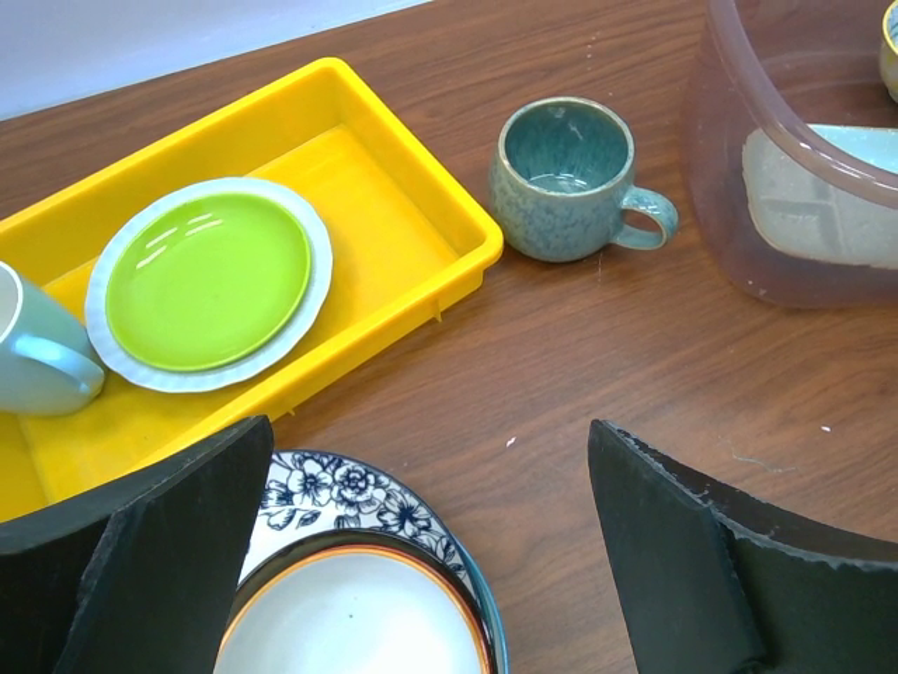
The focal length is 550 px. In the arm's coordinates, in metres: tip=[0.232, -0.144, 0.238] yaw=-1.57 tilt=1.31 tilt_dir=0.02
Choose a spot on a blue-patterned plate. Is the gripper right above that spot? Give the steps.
Blue-patterned plate: pixel (316, 490)
Spot straight below the gripper: (468, 537)
Offset right in the image ≈ -0.086 m
Offset up in the image ≈ 0.022 m
Image right, in the arm's axes = (cos(yaw), sin(yaw)) = (cos(-1.57), sin(-1.57)) = (0.001, -1.000)
Image up, in the arm's axes = (-sin(yaw), cos(yaw)) = (1.000, 0.001)
Move = offset right * image right + offset up * image up = -0.086 * (0.001, -1.000) + 0.022 * (1.000, 0.001) = (0.022, 0.086) m
Target = tip + move = (0.232, -0.144) + (0.022, 0.086) = (0.254, -0.058) m
Length of the move = sqrt(0.022^2 + 0.086^2) = 0.089 m
Lined up (within 0.02 m)? 0.089 >= 0.02, so no
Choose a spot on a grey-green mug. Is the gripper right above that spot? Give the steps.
Grey-green mug: pixel (571, 153)
Spot straight below the gripper: (468, 537)
Offset right in the image ≈ 0.089 m
Offset up in the image ≈ 0.284 m
Image right, in the arm's axes = (cos(yaw), sin(yaw)) = (cos(-1.57), sin(-1.57)) = (0.001, -1.000)
Image up, in the arm's axes = (-sin(yaw), cos(yaw)) = (1.000, 0.001)
Move = offset right * image right + offset up * image up = 0.089 * (0.001, -1.000) + 0.284 * (1.000, 0.001) = (0.284, -0.089) m
Target = tip + move = (0.232, -0.144) + (0.284, -0.089) = (0.516, -0.233) m
Length of the move = sqrt(0.284^2 + (-0.089)^2) = 0.298 m
Lined up (within 0.02 m)? 0.298 >= 0.02, so no
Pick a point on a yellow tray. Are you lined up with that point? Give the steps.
Yellow tray: pixel (413, 239)
Spot straight below the gripper: (468, 537)
Offset right in the image ≈ -0.041 m
Offset up in the image ≈ 0.231 m
Image right, in the arm's axes = (cos(yaw), sin(yaw)) = (cos(-1.57), sin(-1.57)) = (0.001, -1.000)
Image up, in the arm's axes = (-sin(yaw), cos(yaw)) = (1.000, 0.001)
Move = offset right * image right + offset up * image up = -0.041 * (0.001, -1.000) + 0.231 * (1.000, 0.001) = (0.231, 0.041) m
Target = tip + move = (0.232, -0.144) + (0.231, 0.041) = (0.463, -0.103) m
Length of the move = sqrt(0.231^2 + 0.041^2) = 0.235 m
Lined up (within 0.02 m)? 0.235 >= 0.02, so no
